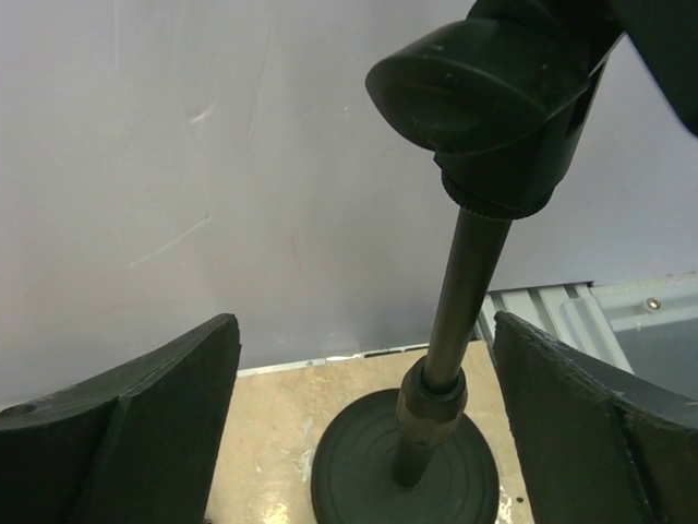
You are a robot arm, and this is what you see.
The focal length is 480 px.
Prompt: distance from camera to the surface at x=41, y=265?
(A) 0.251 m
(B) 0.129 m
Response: A

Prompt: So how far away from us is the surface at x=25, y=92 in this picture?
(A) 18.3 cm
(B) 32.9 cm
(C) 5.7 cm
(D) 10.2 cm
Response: A

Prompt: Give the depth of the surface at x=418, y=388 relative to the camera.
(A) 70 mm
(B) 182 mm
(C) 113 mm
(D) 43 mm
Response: B

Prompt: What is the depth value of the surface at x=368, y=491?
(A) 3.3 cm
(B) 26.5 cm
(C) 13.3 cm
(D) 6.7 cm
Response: B

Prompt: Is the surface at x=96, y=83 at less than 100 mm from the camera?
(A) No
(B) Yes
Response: A

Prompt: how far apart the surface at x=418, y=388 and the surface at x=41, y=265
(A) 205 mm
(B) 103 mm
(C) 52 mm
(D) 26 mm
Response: A

